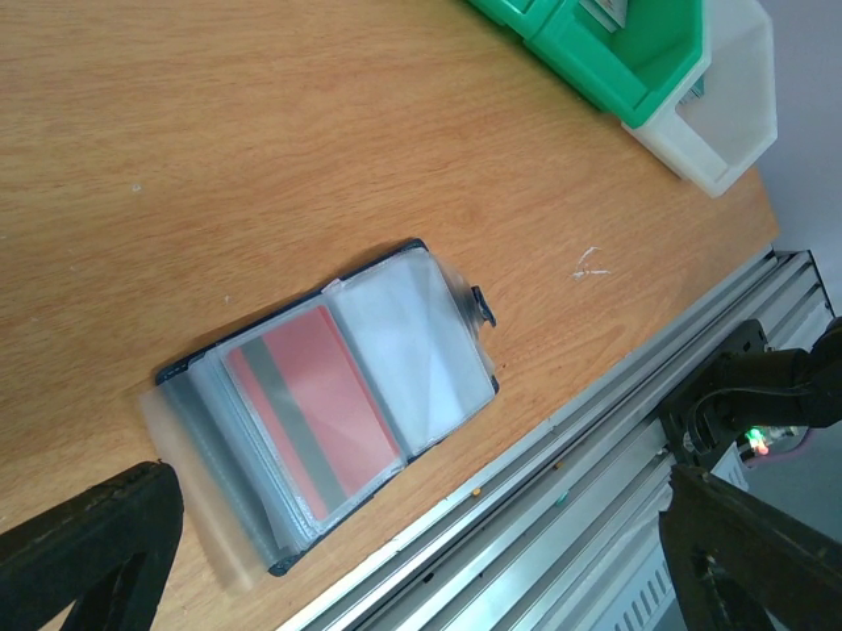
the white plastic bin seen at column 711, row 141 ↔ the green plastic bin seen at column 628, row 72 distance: 15.4 centimetres
